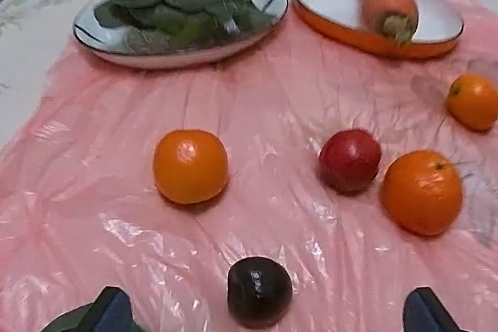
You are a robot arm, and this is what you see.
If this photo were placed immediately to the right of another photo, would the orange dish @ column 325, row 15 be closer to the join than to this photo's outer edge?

no

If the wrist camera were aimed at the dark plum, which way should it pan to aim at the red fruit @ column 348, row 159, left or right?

right

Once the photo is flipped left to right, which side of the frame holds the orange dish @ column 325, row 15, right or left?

left

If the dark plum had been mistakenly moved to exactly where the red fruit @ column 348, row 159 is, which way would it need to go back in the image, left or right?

left

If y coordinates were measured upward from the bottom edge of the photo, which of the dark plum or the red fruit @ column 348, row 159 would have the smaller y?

the dark plum

